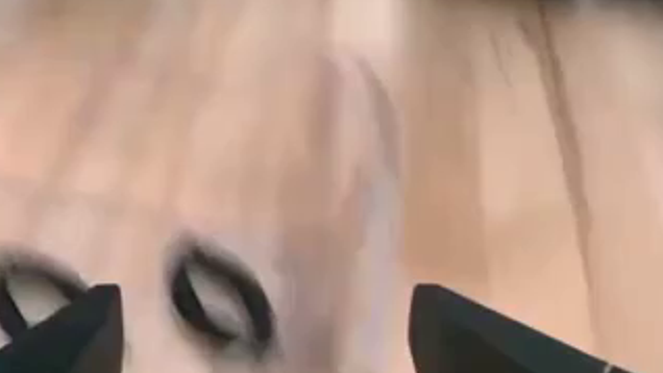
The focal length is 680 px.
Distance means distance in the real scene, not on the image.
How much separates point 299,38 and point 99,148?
0.494ft

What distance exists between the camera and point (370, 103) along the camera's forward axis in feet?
1.30

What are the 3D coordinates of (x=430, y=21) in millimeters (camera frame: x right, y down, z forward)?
(62, -107, 458)

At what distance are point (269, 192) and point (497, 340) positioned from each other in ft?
0.84

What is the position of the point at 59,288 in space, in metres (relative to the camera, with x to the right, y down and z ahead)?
(-0.114, 0.043, 0.268)

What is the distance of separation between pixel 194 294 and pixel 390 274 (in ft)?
0.30

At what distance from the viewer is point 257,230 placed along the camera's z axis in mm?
320

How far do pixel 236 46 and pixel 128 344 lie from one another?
0.675 feet

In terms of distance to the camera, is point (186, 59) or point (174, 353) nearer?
point (174, 353)

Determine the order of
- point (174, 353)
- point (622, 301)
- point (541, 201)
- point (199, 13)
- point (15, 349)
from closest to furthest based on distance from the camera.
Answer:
point (15, 349) → point (174, 353) → point (622, 301) → point (541, 201) → point (199, 13)

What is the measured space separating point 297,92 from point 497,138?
0.11 metres

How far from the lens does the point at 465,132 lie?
39.7 cm

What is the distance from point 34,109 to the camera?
0.34 meters

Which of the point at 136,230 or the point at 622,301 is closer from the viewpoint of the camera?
the point at 136,230

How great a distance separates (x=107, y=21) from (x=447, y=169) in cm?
21.7

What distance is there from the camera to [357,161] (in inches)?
14.33

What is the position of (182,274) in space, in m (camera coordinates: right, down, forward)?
(-0.066, 0.039, 0.291)

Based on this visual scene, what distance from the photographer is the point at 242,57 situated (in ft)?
1.31

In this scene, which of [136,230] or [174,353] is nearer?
[174,353]

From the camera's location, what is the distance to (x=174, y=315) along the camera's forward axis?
0.915 ft

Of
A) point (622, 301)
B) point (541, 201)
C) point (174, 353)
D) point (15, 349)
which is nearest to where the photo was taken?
point (15, 349)

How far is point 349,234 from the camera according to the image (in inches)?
13.01

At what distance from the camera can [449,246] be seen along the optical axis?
1.114ft
